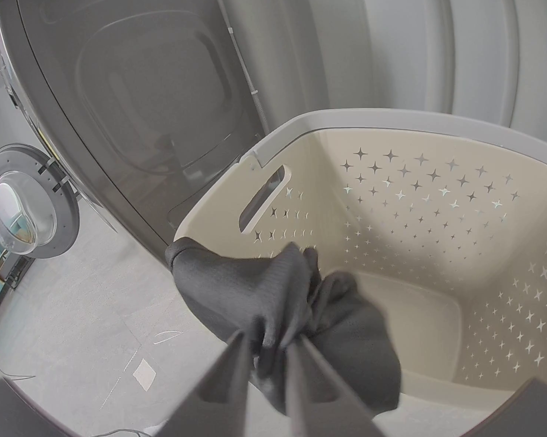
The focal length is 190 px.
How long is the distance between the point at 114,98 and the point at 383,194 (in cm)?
40.6

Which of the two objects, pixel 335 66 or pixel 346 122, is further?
pixel 335 66

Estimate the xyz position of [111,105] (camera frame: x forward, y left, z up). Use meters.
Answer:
(0.183, 0.210, 0.153)

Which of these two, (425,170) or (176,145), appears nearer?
(425,170)

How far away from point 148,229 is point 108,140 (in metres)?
0.143

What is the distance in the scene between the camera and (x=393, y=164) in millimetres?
237

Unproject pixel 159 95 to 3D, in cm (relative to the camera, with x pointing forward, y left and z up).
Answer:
(23.8, 17.2, 19.2)

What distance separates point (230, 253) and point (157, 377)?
1.569 feet

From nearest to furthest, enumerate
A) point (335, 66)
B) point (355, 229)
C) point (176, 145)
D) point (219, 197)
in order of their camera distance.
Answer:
point (219, 197) < point (176, 145) < point (355, 229) < point (335, 66)

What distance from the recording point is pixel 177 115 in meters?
0.274

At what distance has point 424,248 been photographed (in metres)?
0.286

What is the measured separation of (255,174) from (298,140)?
0.090 meters

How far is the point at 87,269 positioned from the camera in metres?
0.784

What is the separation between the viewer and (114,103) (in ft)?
0.610

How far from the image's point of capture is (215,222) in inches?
6.47

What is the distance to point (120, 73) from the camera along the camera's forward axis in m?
0.179

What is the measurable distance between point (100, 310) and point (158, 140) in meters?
0.770

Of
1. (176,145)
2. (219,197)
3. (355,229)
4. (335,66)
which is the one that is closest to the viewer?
(219,197)

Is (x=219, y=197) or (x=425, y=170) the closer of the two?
(x=219, y=197)

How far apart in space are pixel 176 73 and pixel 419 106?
1.769 ft

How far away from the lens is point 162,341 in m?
0.424

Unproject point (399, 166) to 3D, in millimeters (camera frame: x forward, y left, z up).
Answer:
(234, -172, 72)

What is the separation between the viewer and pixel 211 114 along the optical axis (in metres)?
0.333
